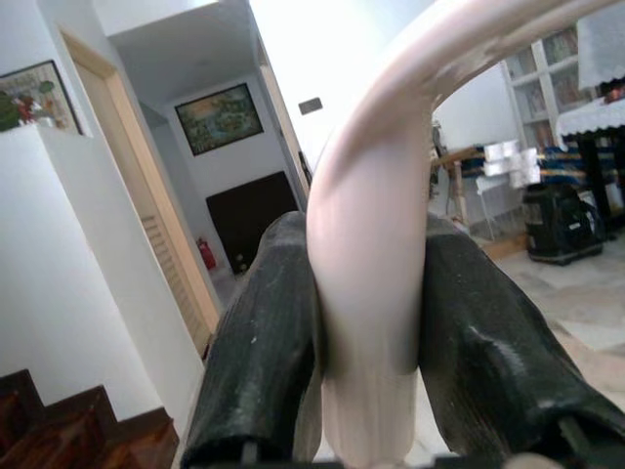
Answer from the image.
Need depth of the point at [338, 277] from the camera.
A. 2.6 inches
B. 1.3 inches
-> A
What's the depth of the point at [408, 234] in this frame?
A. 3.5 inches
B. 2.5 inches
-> B
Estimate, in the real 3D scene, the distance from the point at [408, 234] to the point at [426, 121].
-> 0.7 inches.
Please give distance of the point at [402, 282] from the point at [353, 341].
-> 0.6 inches.
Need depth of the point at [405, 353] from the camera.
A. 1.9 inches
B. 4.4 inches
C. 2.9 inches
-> C
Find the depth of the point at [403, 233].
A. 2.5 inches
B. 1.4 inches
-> A
